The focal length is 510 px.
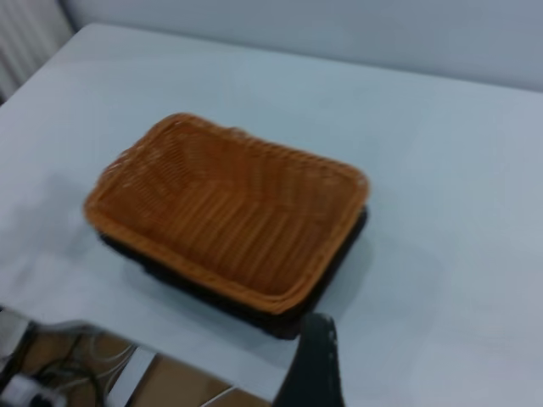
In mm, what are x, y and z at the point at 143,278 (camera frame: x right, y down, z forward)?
(-167, 96, 705)

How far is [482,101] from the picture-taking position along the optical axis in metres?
0.800

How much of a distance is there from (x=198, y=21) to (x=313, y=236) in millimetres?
553

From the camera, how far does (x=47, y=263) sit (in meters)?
0.747

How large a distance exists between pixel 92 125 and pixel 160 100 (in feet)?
0.417

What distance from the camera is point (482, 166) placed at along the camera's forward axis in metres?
0.728

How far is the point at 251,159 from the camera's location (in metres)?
0.653

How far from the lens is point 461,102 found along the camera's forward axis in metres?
0.807

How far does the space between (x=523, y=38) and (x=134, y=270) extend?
2.138 ft

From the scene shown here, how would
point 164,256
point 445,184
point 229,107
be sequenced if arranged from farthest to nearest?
point 229,107 > point 445,184 > point 164,256

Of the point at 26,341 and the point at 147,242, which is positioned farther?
the point at 26,341

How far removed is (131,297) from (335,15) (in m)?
0.552

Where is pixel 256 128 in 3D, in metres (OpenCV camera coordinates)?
(-0.016, -0.131, 0.844)

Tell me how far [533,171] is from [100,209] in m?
0.570

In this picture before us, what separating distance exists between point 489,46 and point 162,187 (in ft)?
1.761

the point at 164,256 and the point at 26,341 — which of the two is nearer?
the point at 164,256

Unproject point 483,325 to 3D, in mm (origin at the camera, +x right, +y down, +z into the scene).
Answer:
(248, 134, 596)

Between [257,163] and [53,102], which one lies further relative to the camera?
[53,102]

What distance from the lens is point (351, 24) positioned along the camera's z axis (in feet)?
2.819

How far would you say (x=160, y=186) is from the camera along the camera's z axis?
69.1 cm

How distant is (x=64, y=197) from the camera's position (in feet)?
2.690

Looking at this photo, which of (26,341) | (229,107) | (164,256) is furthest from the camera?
(26,341)

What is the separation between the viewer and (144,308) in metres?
0.678
